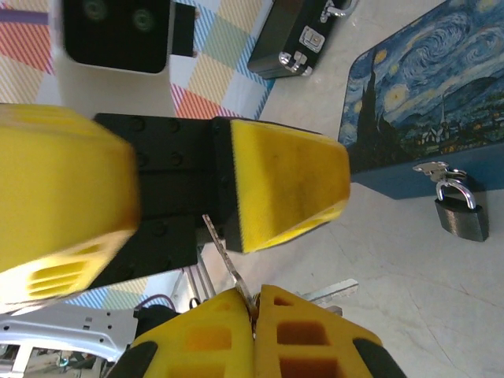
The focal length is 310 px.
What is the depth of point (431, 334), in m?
0.234
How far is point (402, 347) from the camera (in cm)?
25.1
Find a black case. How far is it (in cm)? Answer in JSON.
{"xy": [298, 25], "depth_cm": 50.0}
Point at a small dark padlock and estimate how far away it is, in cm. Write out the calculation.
Position in the image: (462, 218)
Edge pixels: (439, 217), (478, 205)
Apparent size = sqrt((478 - 439)^2 + (217 - 205)^2) = 41 px
True size ≈ 2.9 cm
Depth = focal length * true size / apparent size = 310 * 2.9 / 41 = 21.9 cm
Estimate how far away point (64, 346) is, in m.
0.401
